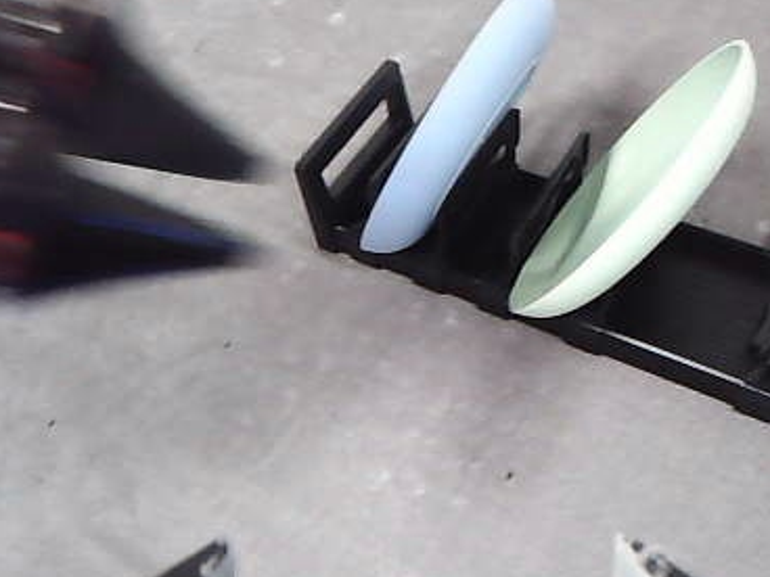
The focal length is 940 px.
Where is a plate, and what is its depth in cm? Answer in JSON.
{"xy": [576, 266], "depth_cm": 51.8}
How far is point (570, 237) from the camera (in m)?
0.573
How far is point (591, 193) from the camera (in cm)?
58.9
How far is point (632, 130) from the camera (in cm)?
58.3
